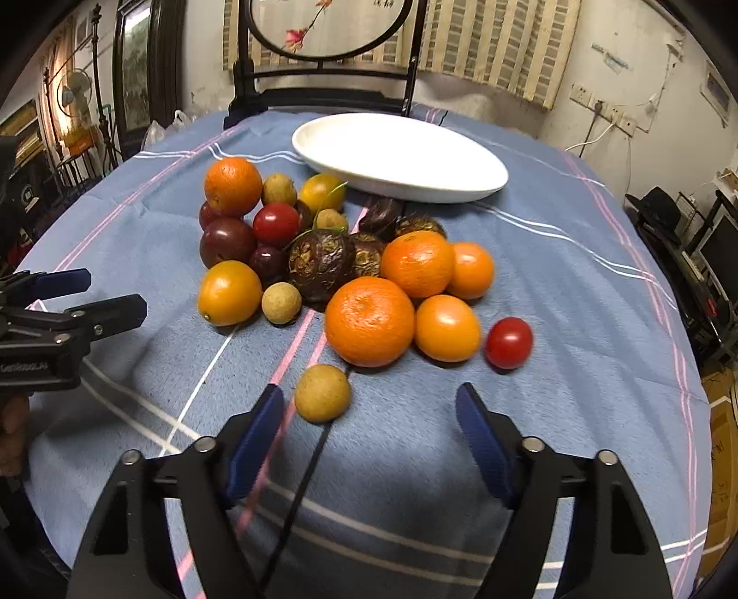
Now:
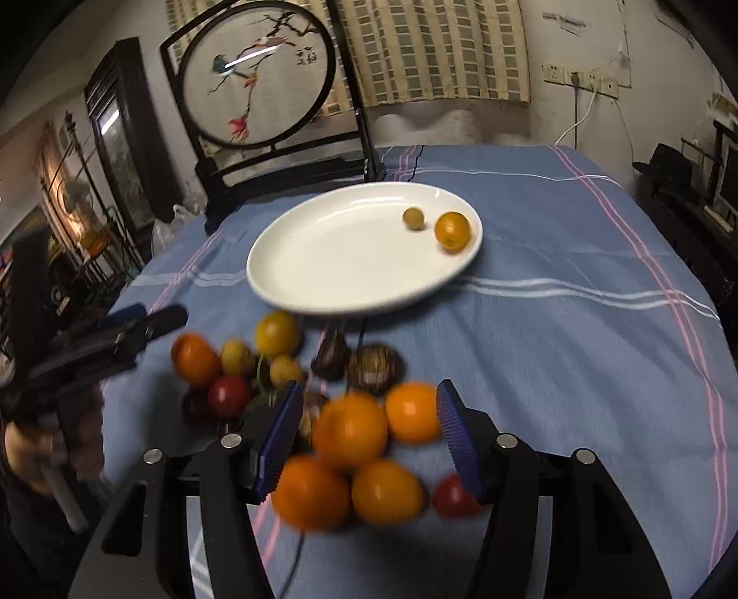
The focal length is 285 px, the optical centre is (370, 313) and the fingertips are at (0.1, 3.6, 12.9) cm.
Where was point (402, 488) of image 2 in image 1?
[468, 318]
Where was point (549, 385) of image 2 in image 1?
[556, 290]
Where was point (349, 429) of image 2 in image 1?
[422, 254]
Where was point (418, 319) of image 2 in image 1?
[449, 217]
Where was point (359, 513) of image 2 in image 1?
[420, 346]
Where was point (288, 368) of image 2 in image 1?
[336, 218]
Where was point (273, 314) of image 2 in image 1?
[322, 177]
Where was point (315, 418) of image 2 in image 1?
[382, 248]
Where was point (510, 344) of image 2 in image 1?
[525, 254]
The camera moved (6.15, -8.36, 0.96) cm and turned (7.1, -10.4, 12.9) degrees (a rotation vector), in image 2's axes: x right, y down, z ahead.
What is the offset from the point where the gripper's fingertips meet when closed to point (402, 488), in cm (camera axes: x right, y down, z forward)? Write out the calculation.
Same point in image 1: (468, 318)
Lens distortion: too large to triangulate
Depth: about 12.2 cm
Right of the camera: about 1.6 cm
Down from the camera: about 8.7 cm
Offset = (right, down, depth) - fingertips = (1.6, 8.7, 12.2) - (0.1, 3.6, 12.9) = (1.5, 5.1, -0.7) cm
Between the fingers? no
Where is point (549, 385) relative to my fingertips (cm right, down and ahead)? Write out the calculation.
Same point in image 1: (556, 290)
Lens distortion: too large to triangulate
Depth: about 16.5 cm
Right of the camera: about 12.4 cm
Down from the camera: about 5.0 cm
Offset = (right, down, depth) - fingertips = (12.4, 5.0, 16.5) - (0.1, 3.6, 12.9) = (12.3, 1.4, 3.6) cm
Between the fingers? no
